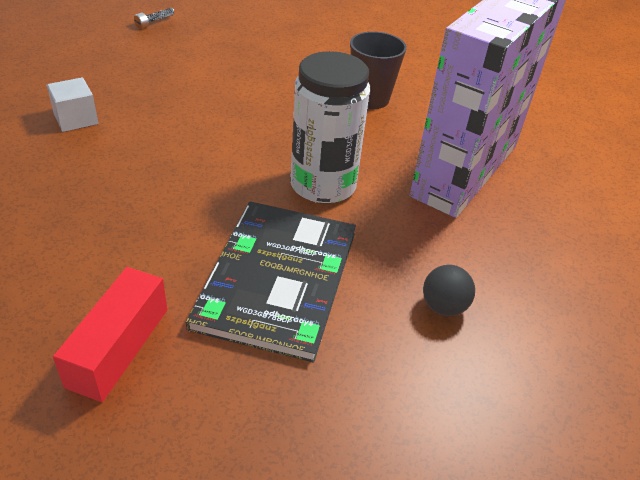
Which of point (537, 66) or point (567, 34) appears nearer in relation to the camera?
point (537, 66)

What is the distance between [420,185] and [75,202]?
0.378 m

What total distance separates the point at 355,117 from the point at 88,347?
331 mm

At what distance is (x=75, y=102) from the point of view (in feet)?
2.501

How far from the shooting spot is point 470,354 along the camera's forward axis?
0.580 metres

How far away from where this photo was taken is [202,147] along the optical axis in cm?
77.8

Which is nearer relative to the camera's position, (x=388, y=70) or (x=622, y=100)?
(x=388, y=70)

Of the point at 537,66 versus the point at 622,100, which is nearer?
the point at 537,66

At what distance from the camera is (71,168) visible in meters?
0.731

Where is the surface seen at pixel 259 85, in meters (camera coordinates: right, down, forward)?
(-0.084, -0.215, 0.891)

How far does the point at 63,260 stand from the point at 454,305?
0.378m

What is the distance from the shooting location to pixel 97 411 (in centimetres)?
51.2

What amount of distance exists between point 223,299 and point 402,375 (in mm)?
175

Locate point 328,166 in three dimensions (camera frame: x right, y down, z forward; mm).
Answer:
(9, -77, 675)

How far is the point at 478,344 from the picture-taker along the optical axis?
0.589 metres

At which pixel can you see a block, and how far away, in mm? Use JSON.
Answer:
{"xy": [72, 104], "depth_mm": 762}

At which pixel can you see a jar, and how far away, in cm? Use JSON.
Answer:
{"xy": [328, 125], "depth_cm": 63.9}

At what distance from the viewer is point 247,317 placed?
1.887 feet

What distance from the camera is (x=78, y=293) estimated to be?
0.599m
